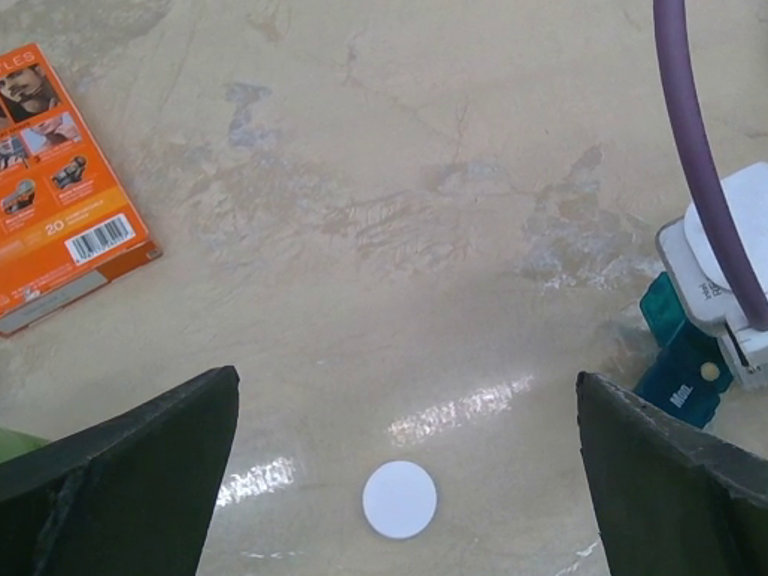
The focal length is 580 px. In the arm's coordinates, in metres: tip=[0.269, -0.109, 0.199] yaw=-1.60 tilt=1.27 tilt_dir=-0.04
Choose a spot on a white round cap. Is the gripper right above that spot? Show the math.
White round cap: pixel (400, 496)
Where the gripper would land: (406, 472)
Gap right in the image ~ -0.003 m
Gap up in the image ~ -0.012 m
Image right, in the arm's axes = (cos(yaw), sin(yaw)) = (cos(-1.60), sin(-1.60)) = (-0.029, -1.000)
Image up, in the arm's axes = (-sin(yaw), cos(yaw)) = (1.000, -0.029)
Move = gap right * image right + gap up * image up = -0.003 * (-0.029, -1.000) + (-0.012) * (1.000, -0.029) = (-0.012, 0.003) m
New position = tip + move = (0.269, -0.109) + (-0.012, 0.003) = (0.257, -0.106) m
Length of the move = sqrt((-0.012)**2 + 0.003**2) = 0.012 m
Lined up (within 0.02 m)? 0.012 < 0.02, so yes
